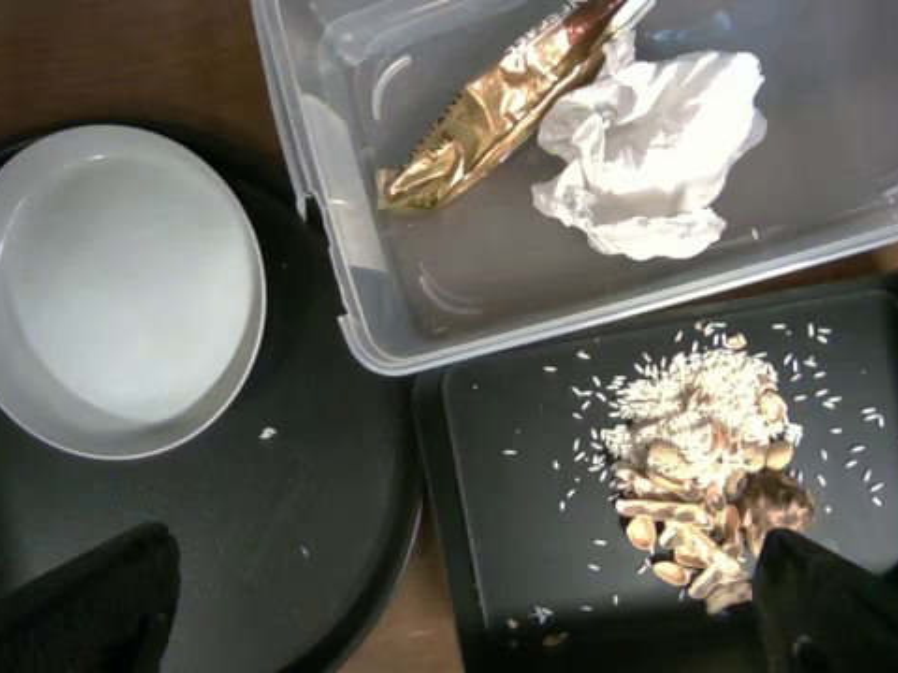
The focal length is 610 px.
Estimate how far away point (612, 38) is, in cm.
29.4
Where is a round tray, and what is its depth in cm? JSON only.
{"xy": [287, 507], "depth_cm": 35.3}
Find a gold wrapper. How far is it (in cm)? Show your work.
Pixel: (552, 58)
Opposite edges: (477, 76), (530, 134)
Size in pixels = √((530 − 477)² + (134 − 76)²) = 79 px
Physical size ≈ 3.9 cm
Distance from the camera = focal length × physical size / size in pixels = 610 × 3.9 / 79 = 30.1 cm
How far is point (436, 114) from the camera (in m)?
0.33
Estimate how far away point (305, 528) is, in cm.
35.3
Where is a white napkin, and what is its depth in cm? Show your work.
Pixel: (651, 129)
Opposite edges: (629, 255), (664, 62)
Size in pixels = √((664 − 629)² + (255 − 62)²) = 196 px
Physical size ≈ 8.8 cm
Distance from the camera = focal length × physical size / size in pixels = 610 × 8.8 / 196 = 27.4 cm
